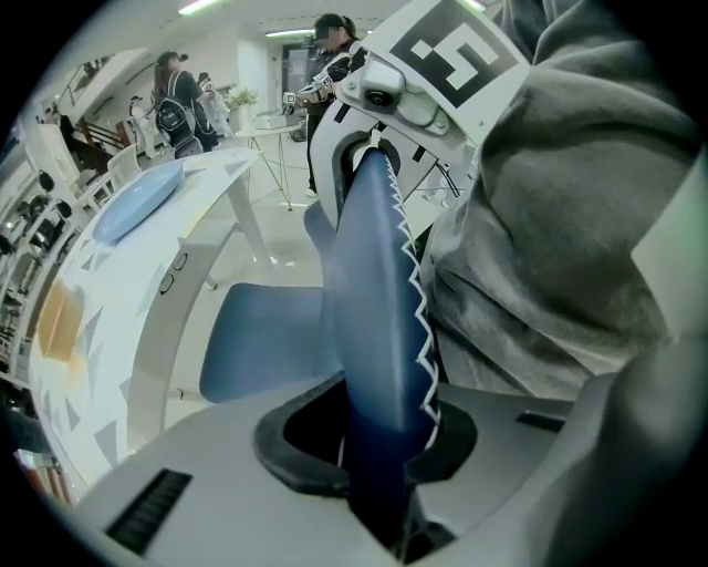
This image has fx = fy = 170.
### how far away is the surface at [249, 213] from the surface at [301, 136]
approx. 325.9 centimeters

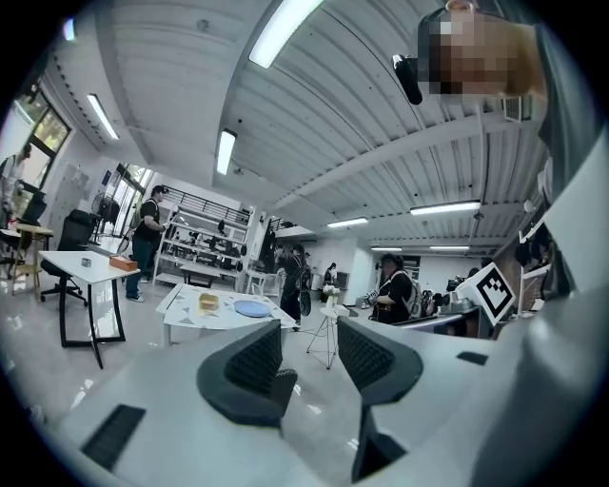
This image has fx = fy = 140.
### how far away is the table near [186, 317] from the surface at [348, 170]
approx. 248.9 centimeters

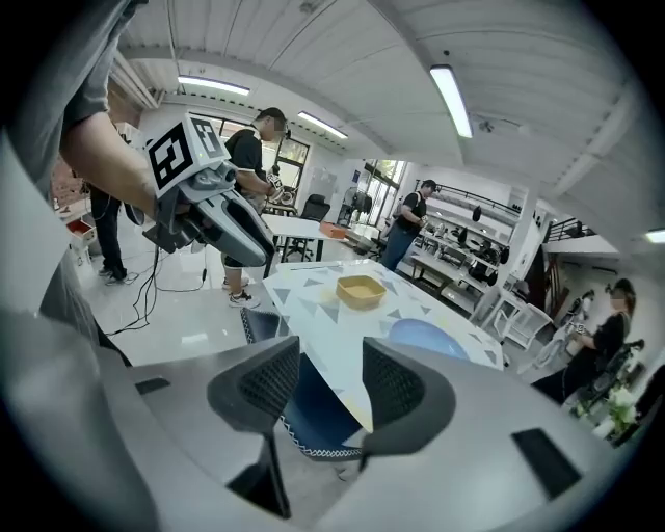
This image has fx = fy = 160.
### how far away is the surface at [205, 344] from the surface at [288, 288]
approx. 100.2 centimeters

